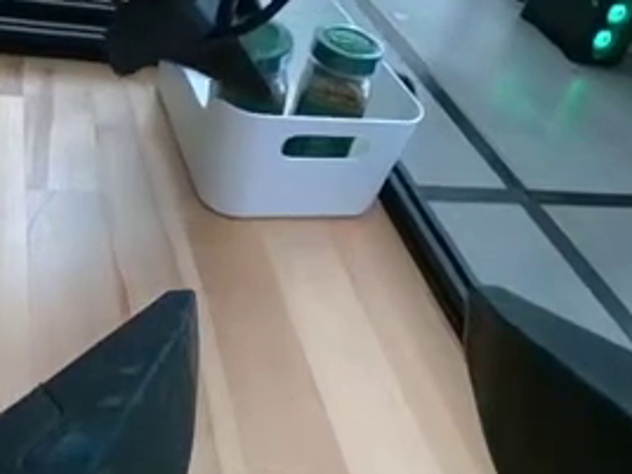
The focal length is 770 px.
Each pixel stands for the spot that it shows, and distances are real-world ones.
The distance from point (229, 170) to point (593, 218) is 212 centimeters.
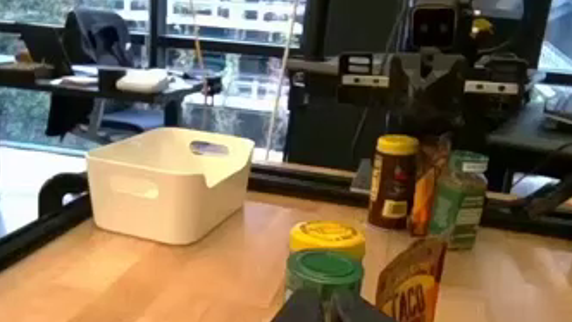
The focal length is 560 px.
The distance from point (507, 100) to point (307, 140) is 75 centimeters.
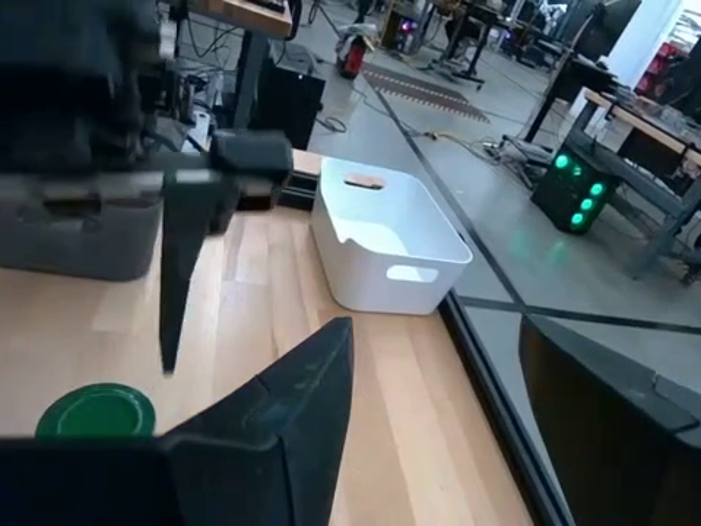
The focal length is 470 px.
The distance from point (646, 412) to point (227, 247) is 49 centimeters.
